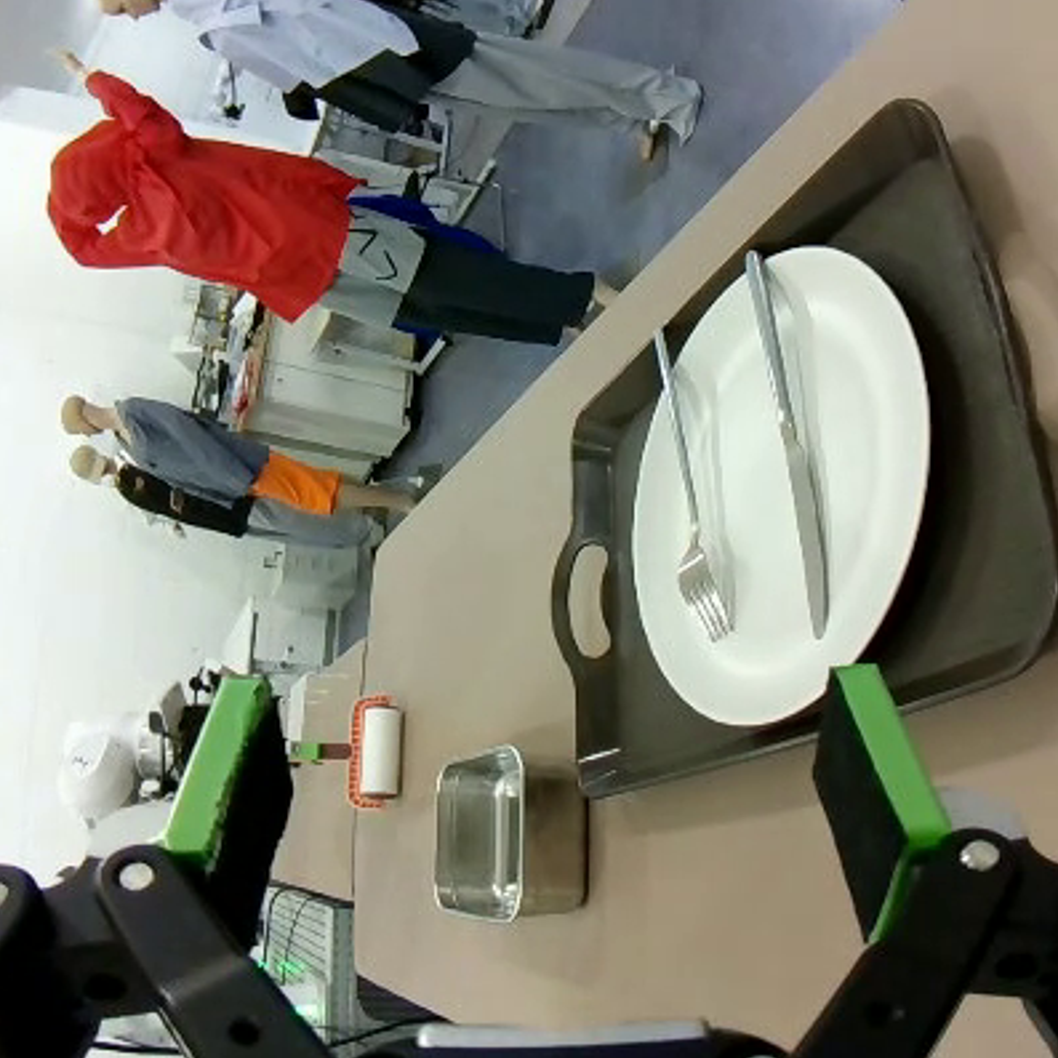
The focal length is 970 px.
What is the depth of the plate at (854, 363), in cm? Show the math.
Actual size ~ 25.3 cm
Edge pixels: (738, 723), (824, 248)
Size in the image = sqrt((824 - 738)**2 + (723 - 248)**2) = 483 px
Depth = focal length * actual size / size in the image = 970 * 25.3 / 483 = 50.8 cm
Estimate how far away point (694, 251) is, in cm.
67.2
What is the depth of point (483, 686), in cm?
87.8
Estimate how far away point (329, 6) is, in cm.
226.2
